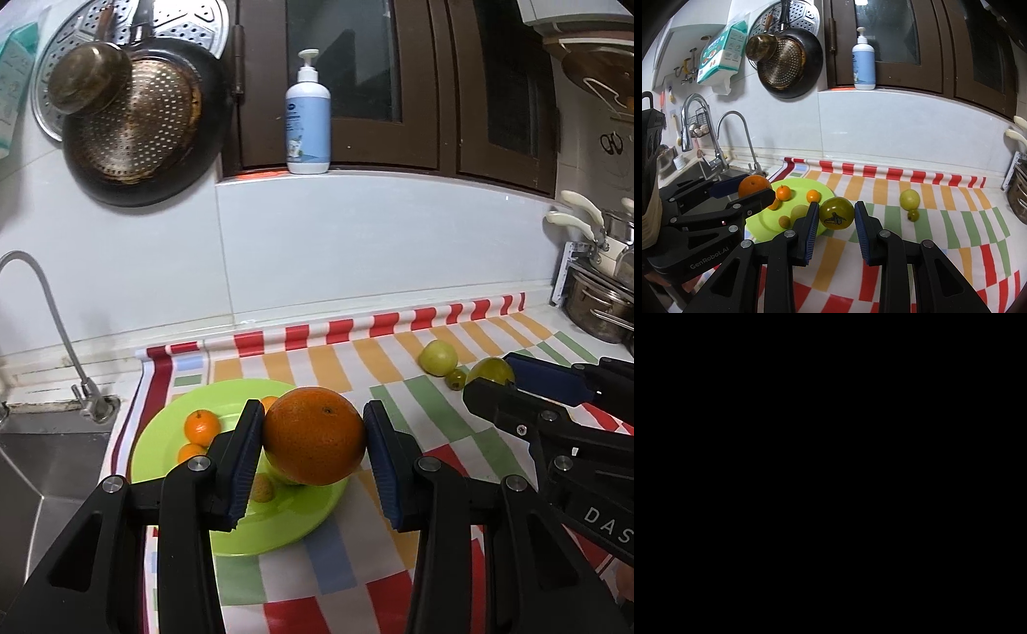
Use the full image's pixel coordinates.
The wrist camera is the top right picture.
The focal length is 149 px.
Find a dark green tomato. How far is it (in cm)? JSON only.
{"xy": [837, 213], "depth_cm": 11.2}
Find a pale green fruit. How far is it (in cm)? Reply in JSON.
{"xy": [909, 199], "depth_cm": 29.6}
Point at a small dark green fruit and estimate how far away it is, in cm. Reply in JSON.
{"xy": [913, 215], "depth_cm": 27.4}
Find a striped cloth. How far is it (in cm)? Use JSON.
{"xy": [955, 231], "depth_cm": 23.0}
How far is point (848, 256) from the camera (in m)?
0.230
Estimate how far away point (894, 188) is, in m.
0.388
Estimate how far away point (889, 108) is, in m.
0.349
